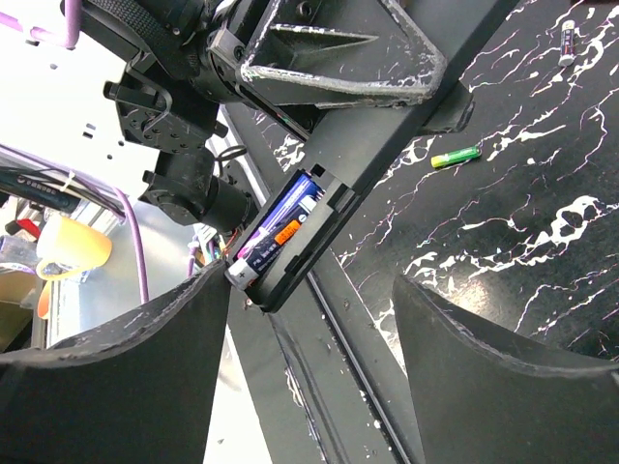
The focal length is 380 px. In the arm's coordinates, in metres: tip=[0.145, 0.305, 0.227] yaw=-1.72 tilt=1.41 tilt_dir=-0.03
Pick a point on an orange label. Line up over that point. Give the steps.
Orange label: at (282, 237)
Going straight down, the gripper lands at: (308, 285)
Error right in the image ≈ 0.001 m
Error up in the image ≈ 0.013 m
Image right, in the arm's axes = (cos(yaw), sin(yaw)) = (cos(-1.72), sin(-1.72)) = (-0.149, -0.989)
Image up, in the arm's axes = (-sin(yaw), cos(yaw)) = (0.989, -0.149)
Move = error right · image right + error up · image up = 0.001 · (-0.149, -0.989) + 0.013 · (0.989, -0.149) = (0.013, -0.003) m
New position = tip + move = (0.145, 0.305) + (0.013, -0.003) = (0.158, 0.302) m
Distance to move = √(0.013² + (-0.003)²) = 0.013 m
Lined up before the move (within 0.02 m)? 0.013 < 0.02, so yes
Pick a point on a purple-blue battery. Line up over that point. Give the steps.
Purple-blue battery: at (304, 188)
Going straight down, the gripper lands at: (308, 285)
Error right in the image ≈ 0.014 m
Error up in the image ≈ 0.029 m
Image right, in the arm's axes = (cos(yaw), sin(yaw)) = (cos(-1.72), sin(-1.72)) = (-0.149, -0.989)
Image up, in the arm's axes = (-sin(yaw), cos(yaw)) = (0.989, -0.149)
Move = error right · image right + error up · image up = 0.014 · (-0.149, -0.989) + 0.029 · (0.989, -0.149) = (0.027, -0.018) m
New position = tip + move = (0.145, 0.305) + (0.027, -0.018) = (0.172, 0.287) m
Distance to move = √(0.027² + (-0.018)²) = 0.032 m
Lined up before the move (within 0.02 m)? 0.032 ≥ 0.02, so no
